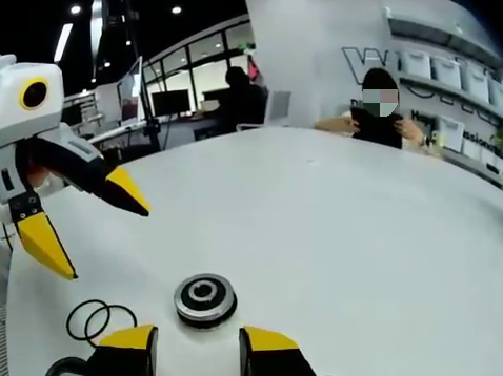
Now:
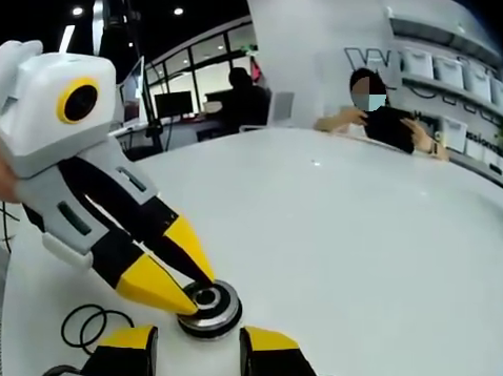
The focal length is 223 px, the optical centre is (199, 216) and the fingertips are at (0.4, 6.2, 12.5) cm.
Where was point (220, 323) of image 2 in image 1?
[216, 314]
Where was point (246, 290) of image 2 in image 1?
[242, 285]
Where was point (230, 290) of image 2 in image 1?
[226, 284]
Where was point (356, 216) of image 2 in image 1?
[351, 215]
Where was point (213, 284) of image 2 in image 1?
[209, 278]
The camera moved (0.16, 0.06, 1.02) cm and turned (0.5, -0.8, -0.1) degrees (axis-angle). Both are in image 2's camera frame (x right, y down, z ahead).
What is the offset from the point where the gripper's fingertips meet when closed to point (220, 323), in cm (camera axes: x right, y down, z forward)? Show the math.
Match in image 1: (216, 314)
Lens distortion: small
With the camera's turn undone = (216, 314) rotated by (-0.5, 0.8, 0.1) degrees = (219, 316)
Parallax in y = 316 - 323 = -7 px, too small to triangulate
Depth by eye ≈ 12.1 cm
Right of the camera ≈ 1.3 cm
Down from the camera ≈ 6.3 cm
From the fingertips = (right, down, depth) - fingertips = (1.3, 6.3, 12.1) - (0.4, 6.2, 12.5) = (0.9, 0.1, -0.4) cm
Would closing now pinch that exact spot? yes
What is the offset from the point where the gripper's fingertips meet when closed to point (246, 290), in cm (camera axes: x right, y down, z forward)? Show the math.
Match in image 1: (242, 285)
Lens distortion: small
With the camera's turn undone = (242, 285) rotated by (-0.5, 0.8, 0.1) degrees = (245, 287)
Parallax in y = 287 - 290 = -3 px, too small to triangulate
Depth by eye ≈ 16.0 cm
Right of the camera ≈ 3.6 cm
Down from the camera ≈ 5.6 cm
From the fingertips = (right, down, depth) - fingertips = (3.6, 5.6, 16.0) - (0.4, 6.2, 12.5) = (3.2, -0.6, 3.5) cm
Would closing now pinch that exact spot? no
